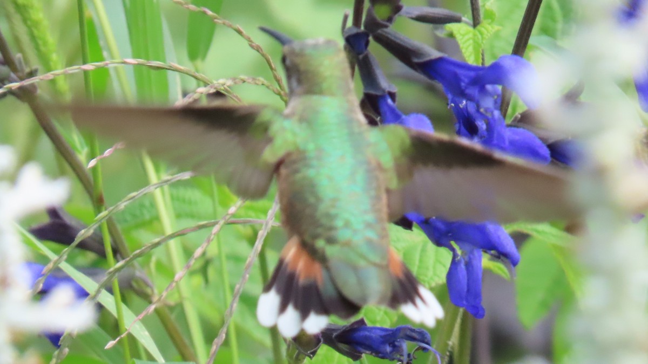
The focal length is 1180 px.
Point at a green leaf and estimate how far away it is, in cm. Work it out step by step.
Pixel: (101, 297)
Edge pixels: (16, 226), (162, 358)
Size in the image = sqrt((162 - 16)**2 + (358 - 226)**2) = 197 px
True size ~ 4.2 cm
Depth = focal length * true size / size in the image = 1180 * 4.2 / 197 = 25.2 cm
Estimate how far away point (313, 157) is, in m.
0.236
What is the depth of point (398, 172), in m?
0.241
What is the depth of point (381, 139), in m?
0.241
